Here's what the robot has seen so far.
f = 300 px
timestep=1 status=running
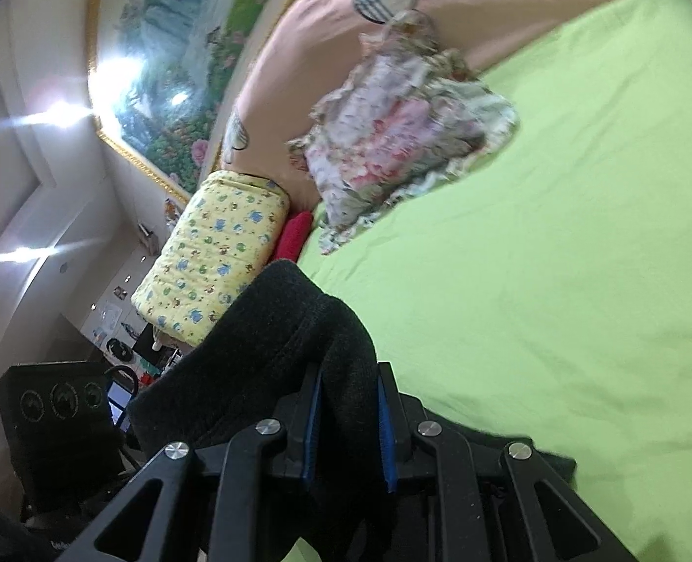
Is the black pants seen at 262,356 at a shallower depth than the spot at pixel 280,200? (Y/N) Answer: Y
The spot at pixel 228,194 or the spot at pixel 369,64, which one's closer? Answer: the spot at pixel 369,64
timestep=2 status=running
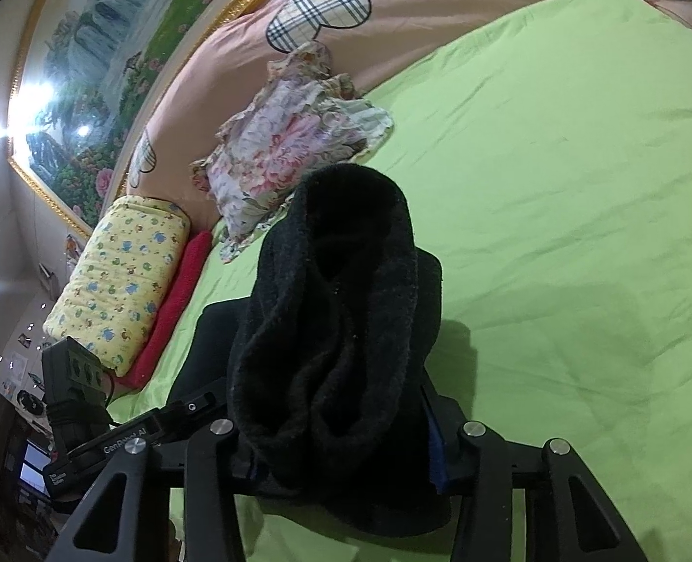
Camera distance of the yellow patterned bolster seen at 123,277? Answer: approximately 61.0 cm
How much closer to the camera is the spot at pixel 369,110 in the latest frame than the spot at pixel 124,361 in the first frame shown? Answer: 176.6 cm
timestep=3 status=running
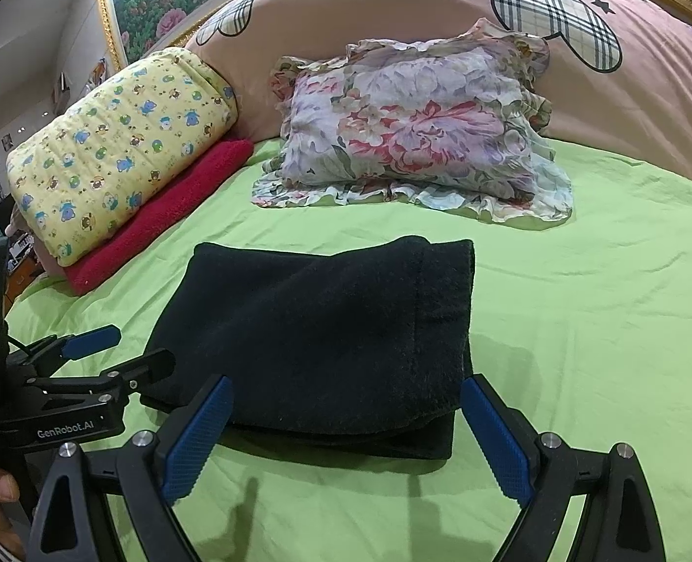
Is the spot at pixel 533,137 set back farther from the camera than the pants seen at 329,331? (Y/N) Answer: Y
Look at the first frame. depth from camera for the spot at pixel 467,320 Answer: approximately 21.6 cm
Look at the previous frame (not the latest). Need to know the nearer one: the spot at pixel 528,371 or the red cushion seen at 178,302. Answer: the spot at pixel 528,371
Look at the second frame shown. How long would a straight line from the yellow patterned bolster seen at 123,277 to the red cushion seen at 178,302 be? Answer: approximately 17.1 cm
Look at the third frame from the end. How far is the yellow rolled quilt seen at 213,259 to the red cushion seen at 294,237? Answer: approximately 21.4 cm
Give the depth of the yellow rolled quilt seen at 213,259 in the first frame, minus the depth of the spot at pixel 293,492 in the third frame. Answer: 55.1 cm
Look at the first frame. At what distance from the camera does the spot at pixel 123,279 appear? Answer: approximately 243.2 cm
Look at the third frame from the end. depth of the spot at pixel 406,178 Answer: approximately 42.8 cm
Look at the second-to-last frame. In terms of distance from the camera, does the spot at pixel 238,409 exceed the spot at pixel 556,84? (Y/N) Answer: N
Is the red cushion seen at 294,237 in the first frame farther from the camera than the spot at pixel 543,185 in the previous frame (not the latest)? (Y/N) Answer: Y
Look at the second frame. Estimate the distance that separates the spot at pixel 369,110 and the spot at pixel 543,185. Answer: approximately 37.6 cm
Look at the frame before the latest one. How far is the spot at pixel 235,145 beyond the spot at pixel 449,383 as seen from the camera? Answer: approximately 39.2 cm
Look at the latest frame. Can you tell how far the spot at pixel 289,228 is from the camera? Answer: approximately 36.7 cm
